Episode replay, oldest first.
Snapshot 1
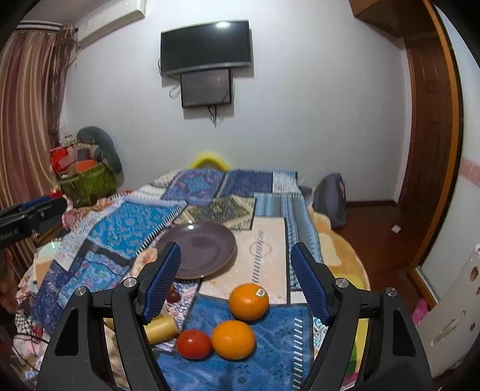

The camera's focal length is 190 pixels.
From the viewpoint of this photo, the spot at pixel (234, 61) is 110 cm away.
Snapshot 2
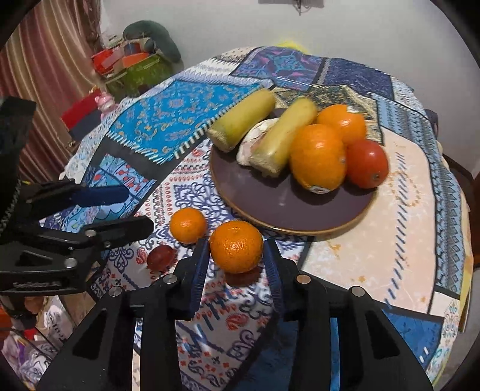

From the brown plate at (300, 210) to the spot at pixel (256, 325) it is 10 cm.
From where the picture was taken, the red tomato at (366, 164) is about 13 cm away.
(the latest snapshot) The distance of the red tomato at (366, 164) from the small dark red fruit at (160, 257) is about 20 cm.
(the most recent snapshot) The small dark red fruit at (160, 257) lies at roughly 15 cm from the camera.
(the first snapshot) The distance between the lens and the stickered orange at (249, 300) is 25 cm.
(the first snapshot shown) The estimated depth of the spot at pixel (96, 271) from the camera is 32 cm.
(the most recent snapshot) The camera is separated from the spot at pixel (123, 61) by 86 cm.
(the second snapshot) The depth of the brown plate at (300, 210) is 16 cm.
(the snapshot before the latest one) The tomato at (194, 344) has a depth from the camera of 19 cm.
